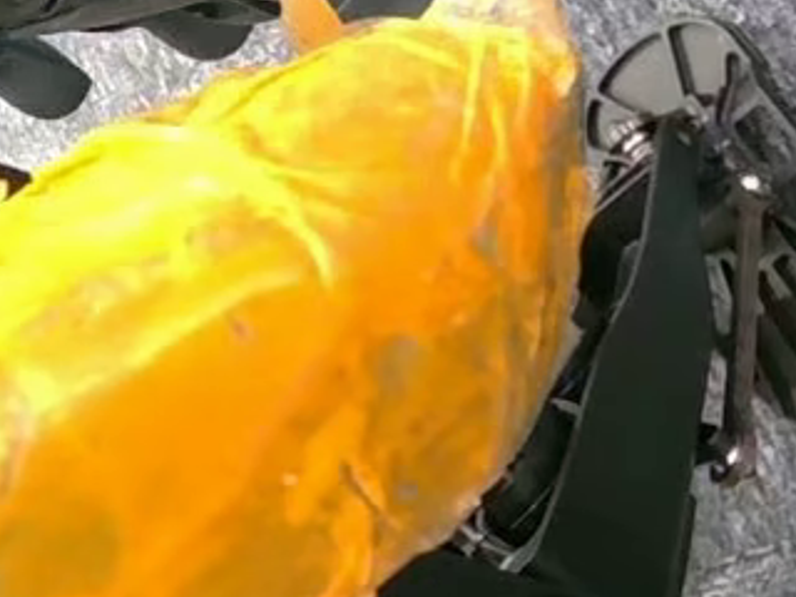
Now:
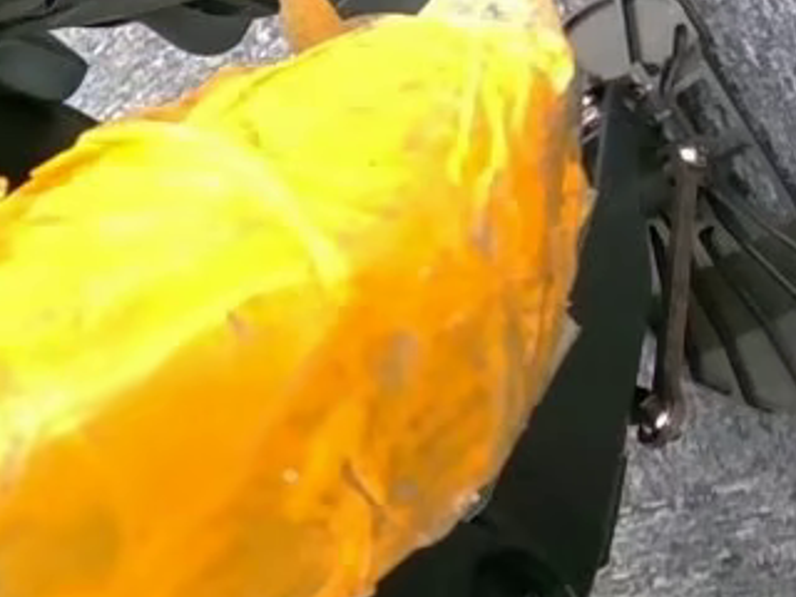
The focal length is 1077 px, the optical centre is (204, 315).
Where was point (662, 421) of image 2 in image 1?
[734, 457]
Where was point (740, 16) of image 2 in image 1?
[793, 38]
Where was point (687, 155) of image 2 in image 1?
[750, 184]
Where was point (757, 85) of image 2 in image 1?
out of view
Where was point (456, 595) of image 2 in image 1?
out of view
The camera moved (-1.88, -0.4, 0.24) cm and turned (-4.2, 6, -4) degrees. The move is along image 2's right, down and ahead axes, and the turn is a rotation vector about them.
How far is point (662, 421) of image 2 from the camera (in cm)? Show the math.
Same point in image 1: (734, 457)
Lens distortion: small
Corrected for the turn = (734, 457) rotated by (4.2, -6, 4) degrees = (589, 404)
Disparity in x = 589 − 662 = -73 px
Pixels from centre = 589 − 204 = 385 px
Depth = (focal length × move right − pixels from centre × move ahead) ÷ disparity = (1077 × (-1.88) − 385 × 0.24) ÷ (-73) = (-2024.76 − 92.4) ÷ (-73) = -2117.16 ÷ (-73) = 29.0 cm
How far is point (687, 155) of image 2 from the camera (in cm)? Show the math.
Same point in image 1: (750, 184)
Lens distortion: small
Corrected for the turn = (750, 184) rotated by (4.2, -6, 4) degrees = (630, 144)
Disparity in x = 630 − 687 = -57 px
Pixels from centre = 630 − 204 = 426 px
Depth = (focal length × move right − pixels from centre × move ahead) ÷ disparity = (1077 × (-1.88) − 426 × 0.24) ÷ (-57) = (-2024.76 − 102.24) ÷ (-57) = -2127 ÷ (-57) = 37.3 cm
